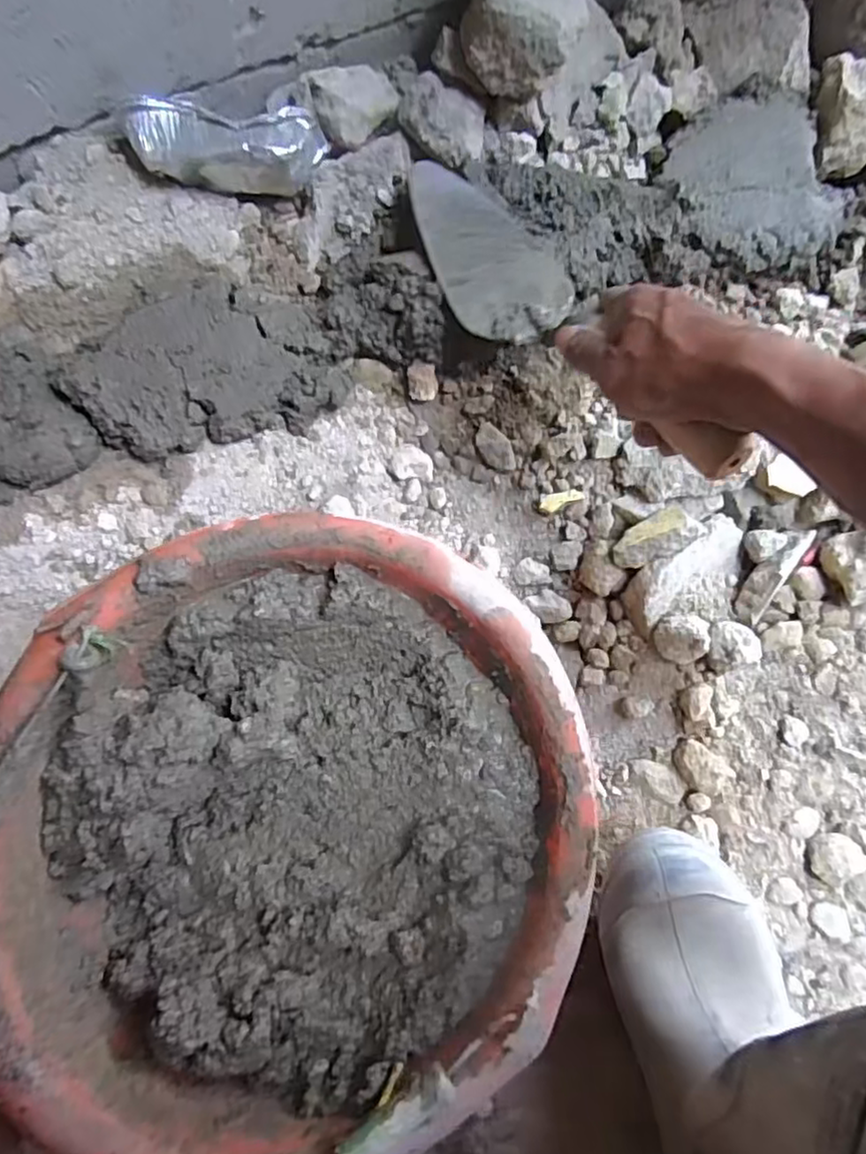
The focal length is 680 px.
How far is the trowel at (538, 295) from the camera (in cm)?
44.7
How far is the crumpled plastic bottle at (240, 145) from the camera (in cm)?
50.0
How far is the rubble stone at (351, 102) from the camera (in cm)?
51.6
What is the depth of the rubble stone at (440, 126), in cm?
52.9
